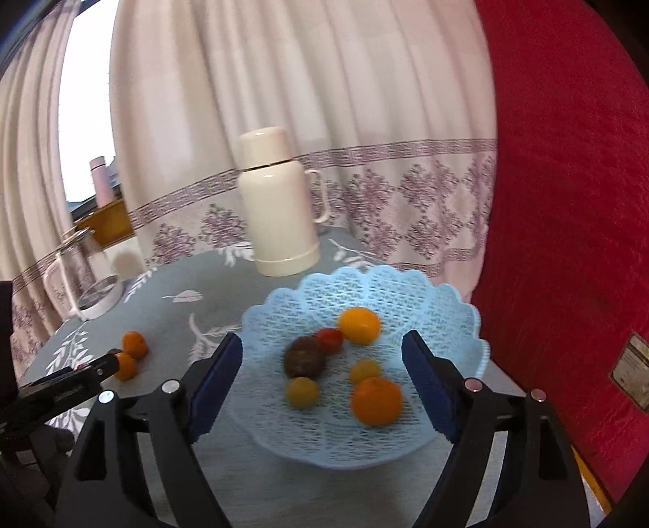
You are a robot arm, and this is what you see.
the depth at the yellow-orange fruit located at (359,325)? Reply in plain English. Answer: The scene depth at the yellow-orange fruit located at (359,325) is 23.5 cm.
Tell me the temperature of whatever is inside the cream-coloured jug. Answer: Can't tell from the photo.
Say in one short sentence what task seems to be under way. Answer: The gripper seems to be picking up fruit or placing it in a basket.
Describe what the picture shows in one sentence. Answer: A dark gripper reaches over a cloth-covered table holding a light blue basket of fruit, with a cream jug, a clear pitcher and patterned curtains behind and a red surface to the right.
